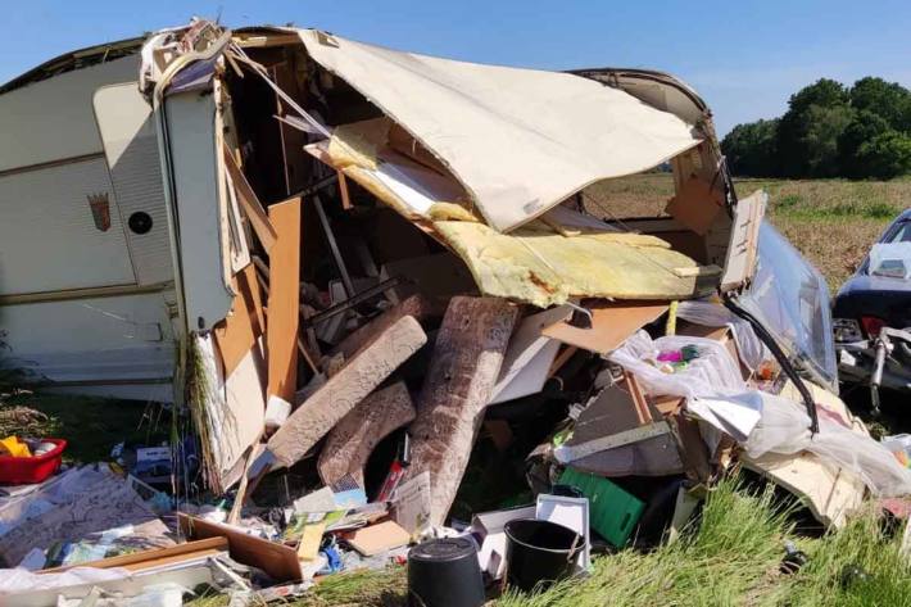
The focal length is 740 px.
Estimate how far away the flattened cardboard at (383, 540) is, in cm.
386.1
